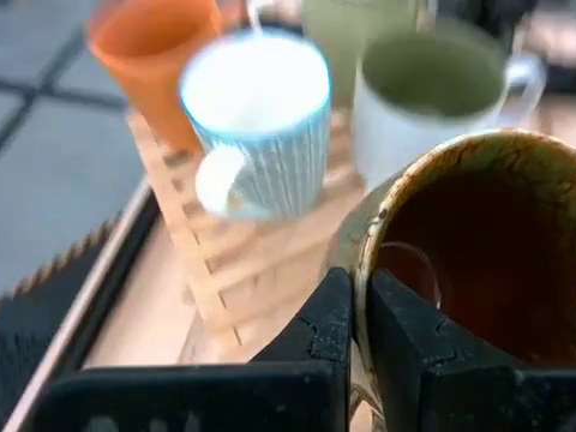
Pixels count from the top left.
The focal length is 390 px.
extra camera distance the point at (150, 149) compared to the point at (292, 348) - 273 mm
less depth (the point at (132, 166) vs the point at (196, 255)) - The point at (196, 255)
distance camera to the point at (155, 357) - 420 mm
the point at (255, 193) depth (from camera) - 223 mm
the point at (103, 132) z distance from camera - 1817 mm
